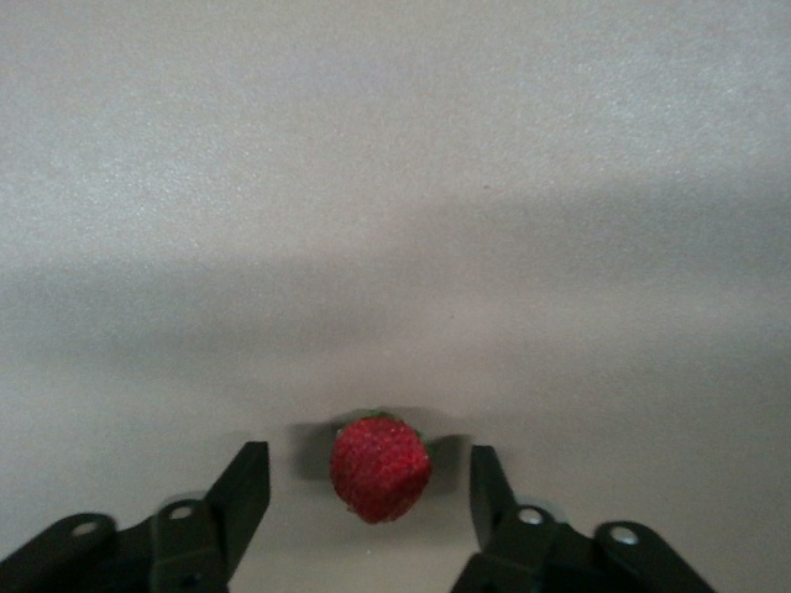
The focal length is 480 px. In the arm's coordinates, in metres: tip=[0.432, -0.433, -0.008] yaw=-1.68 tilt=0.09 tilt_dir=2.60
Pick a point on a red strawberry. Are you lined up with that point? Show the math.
Red strawberry: pixel (380, 467)
Where the gripper would land: (369, 482)
Error right in the image ≈ 0.006 m
Error up in the image ≈ 0.020 m
Image right, in the arm's axes = (cos(yaw), sin(yaw)) = (cos(-1.68), sin(-1.68)) = (-0.109, -0.994)
Image up, in the arm's axes = (-sin(yaw), cos(yaw)) = (0.994, -0.109)
Move = error right · image right + error up · image up = 0.006 · (-0.109, -0.994) + 0.020 · (0.994, -0.109) = (0.019, -0.008) m
Target = tip + move = (0.432, -0.433) + (0.019, -0.008) = (0.451, -0.441) m
Length of the move = √(0.019² + (-0.008)²) = 0.021 m
Lined up (within 0.02 m)? 0.021 ≥ 0.02, so no
